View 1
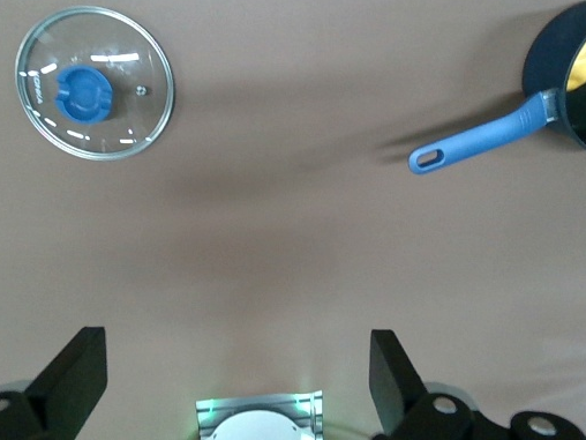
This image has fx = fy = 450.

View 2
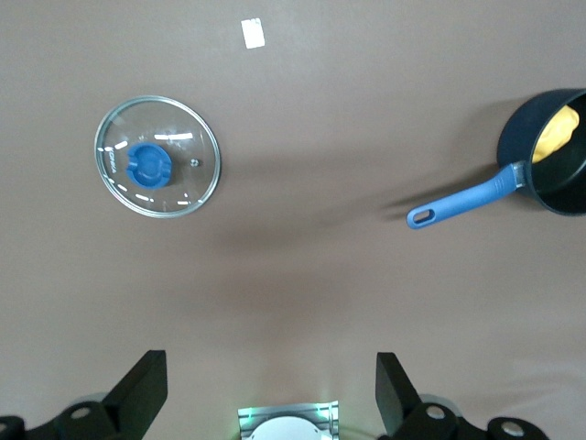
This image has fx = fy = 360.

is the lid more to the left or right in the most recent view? Left.
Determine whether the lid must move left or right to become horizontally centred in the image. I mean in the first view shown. Right.
